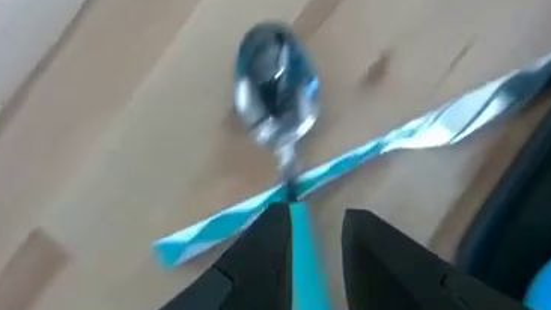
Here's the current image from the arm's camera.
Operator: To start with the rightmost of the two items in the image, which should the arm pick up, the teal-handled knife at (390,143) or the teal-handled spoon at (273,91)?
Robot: the teal-handled knife
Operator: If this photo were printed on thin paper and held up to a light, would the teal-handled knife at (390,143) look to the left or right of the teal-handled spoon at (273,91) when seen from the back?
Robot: left
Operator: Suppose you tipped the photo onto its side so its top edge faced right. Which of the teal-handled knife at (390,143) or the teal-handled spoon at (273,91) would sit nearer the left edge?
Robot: the teal-handled knife
